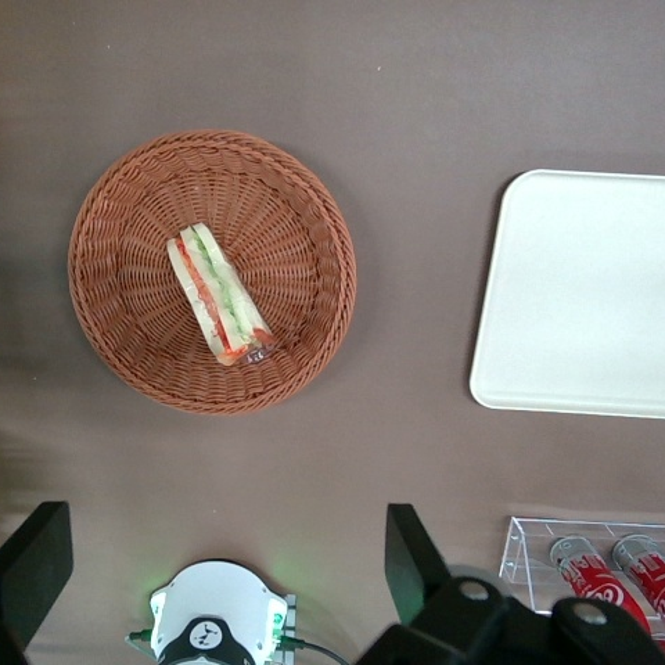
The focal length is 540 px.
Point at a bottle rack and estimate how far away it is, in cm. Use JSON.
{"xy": [610, 563], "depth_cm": 68.3}
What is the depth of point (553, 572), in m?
0.699
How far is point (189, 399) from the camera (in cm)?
59.1
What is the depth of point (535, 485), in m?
0.663
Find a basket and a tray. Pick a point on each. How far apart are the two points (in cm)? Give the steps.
Basket: at (117, 209), depth ≈ 55.0 cm
Tray: at (595, 298), depth ≈ 58.1 cm
Offset in the image plane ≈ 51.8 cm
Depth offset = 58.1 - 55.0 = 3.1 cm
Total distance = sqrt(offset in the image plane^2 + depth offset^2) = sqrt(51.8^2 + 3.1^2) = 51.9 cm
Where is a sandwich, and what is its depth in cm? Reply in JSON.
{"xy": [218, 295], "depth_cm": 51.0}
